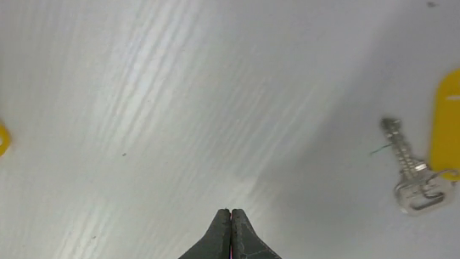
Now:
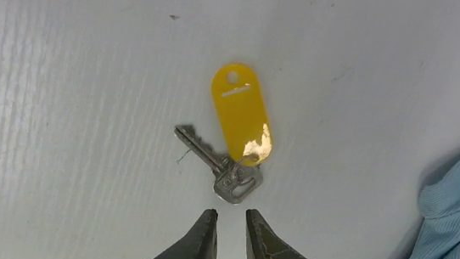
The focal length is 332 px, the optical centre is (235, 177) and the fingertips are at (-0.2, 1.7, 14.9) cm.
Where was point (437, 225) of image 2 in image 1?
out of view
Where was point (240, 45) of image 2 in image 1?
out of view
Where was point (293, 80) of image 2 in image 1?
out of view
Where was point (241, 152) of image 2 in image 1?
[443, 162]
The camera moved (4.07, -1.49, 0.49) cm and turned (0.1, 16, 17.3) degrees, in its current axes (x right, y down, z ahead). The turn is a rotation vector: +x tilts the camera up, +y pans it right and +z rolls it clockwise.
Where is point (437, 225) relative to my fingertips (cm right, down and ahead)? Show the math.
Match in image 1: out of view, so can't triangulate
Depth ≈ 19.6 cm
Right of the camera = (x − centre x) × depth / focal length = (437 − 235) × 19.6 / 332 = 11.9 cm
Down from the camera = (y − centre y) × depth / focal length = (225 − 177) × 19.6 / 332 = 2.8 cm
From the fingertips = (right, down, depth) − fingertips = (11.9, 2.8, 19.6) − (-0.2, 1.7, 14.9) = (12.1, 1.1, 4.7) cm
Is that point where the fingertips would close? no
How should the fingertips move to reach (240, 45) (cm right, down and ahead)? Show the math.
Match in image 1: out of view, so can't triangulate
Depth ≈ 14.5 cm
Right of the camera = (x − centre x) × depth / focal length = (240 − 235) × 14.5 / 332 = 0.2 cm
Down from the camera = (y − centre y) × depth / focal length = (45 − 177) × 14.5 / 332 = -5.8 cm
From the fingertips = (right, down, depth) − fingertips = (0.2, -5.8, 14.5) − (-0.2, 1.7, 14.9) = (0.4, -7.5, -0.4) cm
Is that point where the fingertips would close? no
